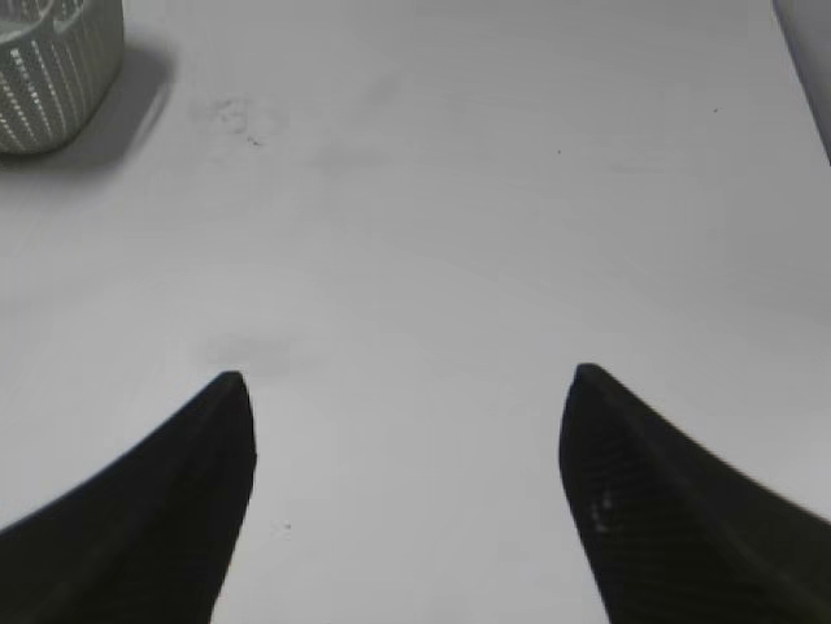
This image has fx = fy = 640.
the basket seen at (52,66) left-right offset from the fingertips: Left: 19.4 cm
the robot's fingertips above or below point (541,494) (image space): Above
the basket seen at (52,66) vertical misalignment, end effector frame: Up: 3.8 cm
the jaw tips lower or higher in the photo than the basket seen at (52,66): Lower
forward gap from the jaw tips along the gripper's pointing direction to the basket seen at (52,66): 28.1 cm
